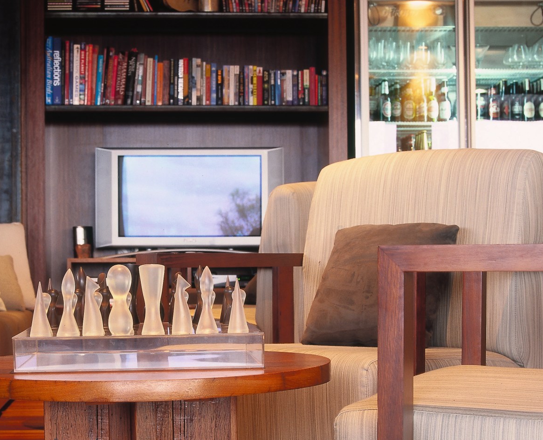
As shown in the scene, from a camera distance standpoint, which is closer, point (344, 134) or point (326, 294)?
point (326, 294)

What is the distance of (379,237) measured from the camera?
2306mm

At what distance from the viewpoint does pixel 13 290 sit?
468 centimetres

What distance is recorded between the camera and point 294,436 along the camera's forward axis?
6.18ft

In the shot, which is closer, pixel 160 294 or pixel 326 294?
pixel 160 294

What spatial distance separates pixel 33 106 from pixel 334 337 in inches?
128

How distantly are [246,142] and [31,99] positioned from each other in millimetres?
1211

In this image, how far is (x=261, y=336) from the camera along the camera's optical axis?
1.58m

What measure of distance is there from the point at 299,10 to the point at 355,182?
2.87 meters

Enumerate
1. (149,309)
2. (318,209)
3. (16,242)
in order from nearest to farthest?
1. (149,309)
2. (318,209)
3. (16,242)

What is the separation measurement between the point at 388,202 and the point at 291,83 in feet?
9.52

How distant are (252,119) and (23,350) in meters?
4.07

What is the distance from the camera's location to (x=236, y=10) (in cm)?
527

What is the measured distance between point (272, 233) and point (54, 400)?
5.85 feet

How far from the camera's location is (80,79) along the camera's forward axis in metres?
5.13

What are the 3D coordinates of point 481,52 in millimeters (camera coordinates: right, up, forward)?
(1127, 898, 5458)

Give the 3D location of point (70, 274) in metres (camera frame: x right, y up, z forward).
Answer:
(-0.34, -0.09, 1.60)

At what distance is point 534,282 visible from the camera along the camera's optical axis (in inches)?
85.7

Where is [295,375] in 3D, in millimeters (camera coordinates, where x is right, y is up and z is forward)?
(35, -233, 1448)

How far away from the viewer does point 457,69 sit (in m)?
5.37

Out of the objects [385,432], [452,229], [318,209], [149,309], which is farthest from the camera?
[318,209]

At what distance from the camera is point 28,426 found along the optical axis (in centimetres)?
387

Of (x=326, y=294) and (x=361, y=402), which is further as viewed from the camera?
(x=326, y=294)
